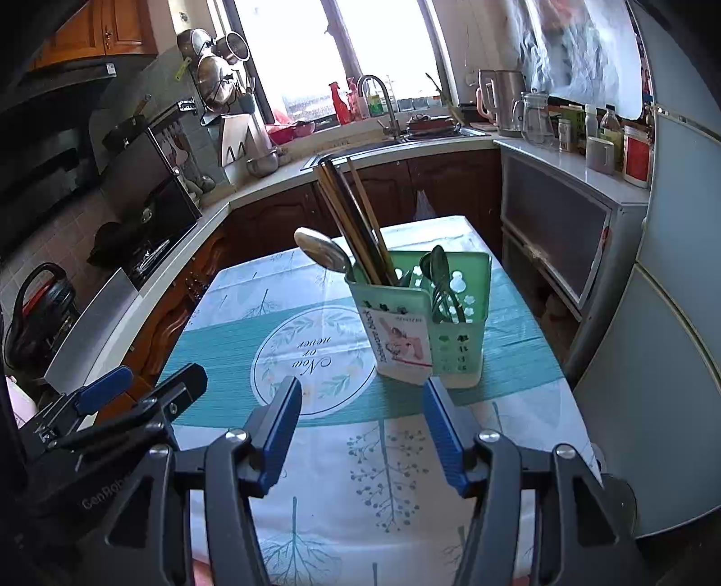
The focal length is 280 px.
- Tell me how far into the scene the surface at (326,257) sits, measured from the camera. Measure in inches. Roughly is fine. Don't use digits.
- Ten inches
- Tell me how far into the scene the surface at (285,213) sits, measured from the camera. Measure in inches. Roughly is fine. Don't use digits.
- Forty inches
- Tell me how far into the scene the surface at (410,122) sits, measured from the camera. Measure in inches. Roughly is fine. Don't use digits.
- Forty inches
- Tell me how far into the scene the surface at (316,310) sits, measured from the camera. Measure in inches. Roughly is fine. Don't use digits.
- Nineteen inches
